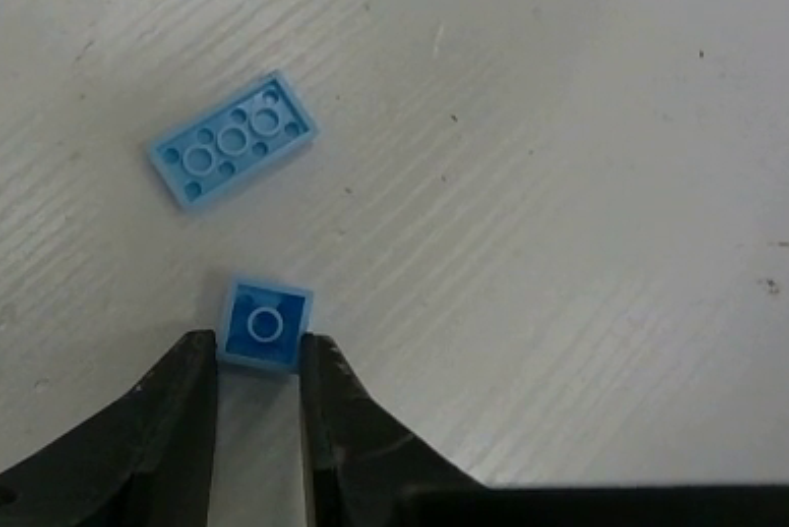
The longest measurement of the small blue brick located at column 218, row 151 is around 3.1 cm.
The true width of the small blue brick located at column 218, row 151 is 1.6 cm.
By my estimate, the small blue brick located at column 218, row 151 is 15.9 cm from the camera.
